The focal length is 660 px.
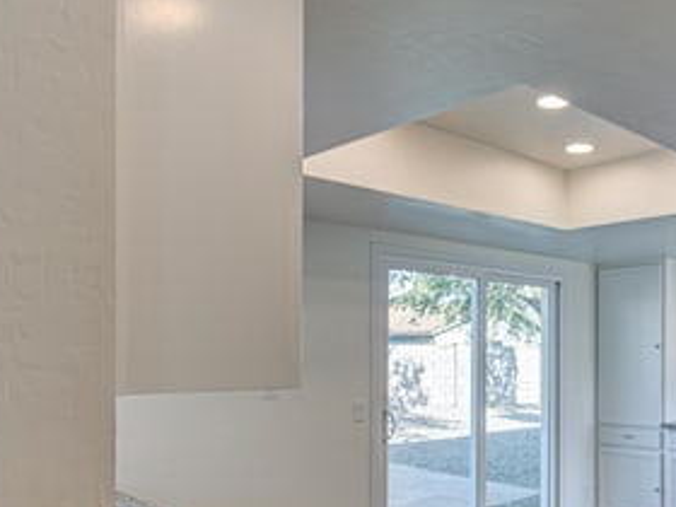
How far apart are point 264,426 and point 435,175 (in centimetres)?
145

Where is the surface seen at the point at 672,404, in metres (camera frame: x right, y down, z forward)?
(2.44, 1.09, 4.36)

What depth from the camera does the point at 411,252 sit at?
389 centimetres

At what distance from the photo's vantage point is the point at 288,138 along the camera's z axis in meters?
1.15

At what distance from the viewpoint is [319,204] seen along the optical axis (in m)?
3.18

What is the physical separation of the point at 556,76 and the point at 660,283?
342 centimetres

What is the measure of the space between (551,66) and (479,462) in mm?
3067

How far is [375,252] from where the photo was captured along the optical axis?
3.75m

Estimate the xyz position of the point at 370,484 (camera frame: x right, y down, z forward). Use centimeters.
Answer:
(18, 127, 351)

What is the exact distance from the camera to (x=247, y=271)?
1074 millimetres

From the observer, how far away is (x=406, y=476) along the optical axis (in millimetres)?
3761

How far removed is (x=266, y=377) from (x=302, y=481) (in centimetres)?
243

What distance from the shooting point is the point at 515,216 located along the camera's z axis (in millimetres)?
3325

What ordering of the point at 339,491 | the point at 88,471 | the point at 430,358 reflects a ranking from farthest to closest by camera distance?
the point at 430,358
the point at 339,491
the point at 88,471

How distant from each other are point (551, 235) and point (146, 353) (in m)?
3.11

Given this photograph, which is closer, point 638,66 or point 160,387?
point 160,387

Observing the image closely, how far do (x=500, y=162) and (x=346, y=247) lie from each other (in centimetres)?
94

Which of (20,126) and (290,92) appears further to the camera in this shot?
(290,92)

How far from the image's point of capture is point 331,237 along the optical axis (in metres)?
3.60

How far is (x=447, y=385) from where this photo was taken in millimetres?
4042

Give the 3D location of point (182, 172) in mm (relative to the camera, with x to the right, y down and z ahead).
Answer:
(-214, -109, 1052)

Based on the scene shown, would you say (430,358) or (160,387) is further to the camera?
(430,358)

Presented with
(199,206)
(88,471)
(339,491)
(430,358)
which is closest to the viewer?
(88,471)
